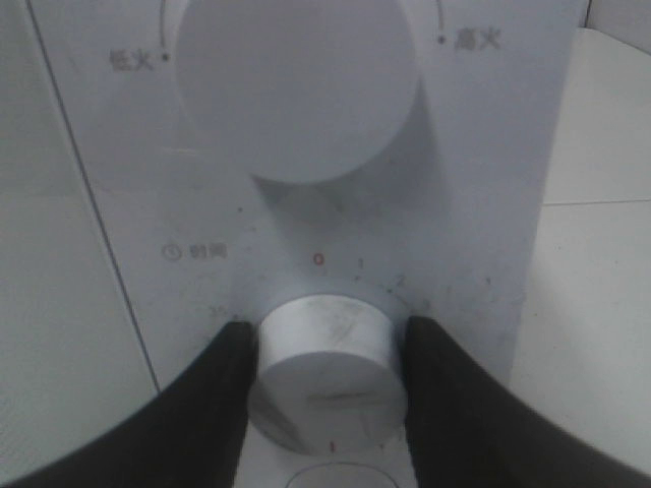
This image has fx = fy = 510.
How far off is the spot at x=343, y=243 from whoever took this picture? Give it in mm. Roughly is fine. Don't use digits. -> One hundred ten millimetres
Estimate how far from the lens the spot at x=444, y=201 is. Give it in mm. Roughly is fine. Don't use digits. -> One hundred four millimetres
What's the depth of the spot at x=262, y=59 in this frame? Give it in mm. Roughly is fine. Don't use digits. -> Seventy-four millimetres
